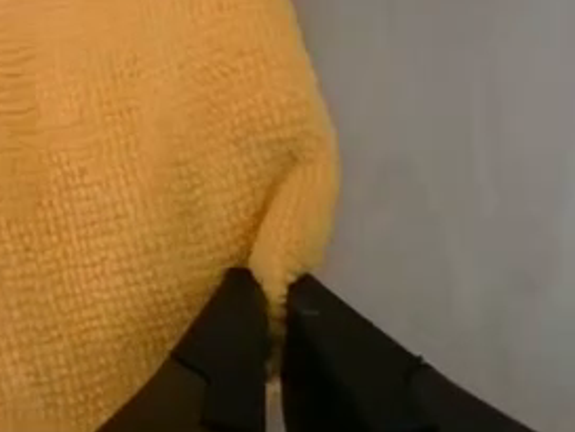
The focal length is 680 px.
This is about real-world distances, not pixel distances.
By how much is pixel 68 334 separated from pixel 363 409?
0.058 metres

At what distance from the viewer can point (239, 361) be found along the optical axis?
76 millimetres

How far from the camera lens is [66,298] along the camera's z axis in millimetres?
107

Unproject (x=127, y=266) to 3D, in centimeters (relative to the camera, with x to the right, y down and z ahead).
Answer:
(-2.6, 0.8, 10.7)

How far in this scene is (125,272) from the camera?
0.350 feet

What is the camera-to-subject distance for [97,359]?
0.106 m

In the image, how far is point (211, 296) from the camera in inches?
4.15

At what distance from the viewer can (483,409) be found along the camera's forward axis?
0.067 m

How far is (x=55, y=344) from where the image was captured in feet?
0.349

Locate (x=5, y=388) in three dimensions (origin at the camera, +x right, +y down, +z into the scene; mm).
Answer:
(-46, 28, 106)

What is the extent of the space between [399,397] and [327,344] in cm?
1.4

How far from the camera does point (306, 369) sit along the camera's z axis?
0.273ft

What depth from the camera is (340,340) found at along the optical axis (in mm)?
83

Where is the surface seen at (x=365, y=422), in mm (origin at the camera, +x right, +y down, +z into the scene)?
(7, 19, 65)
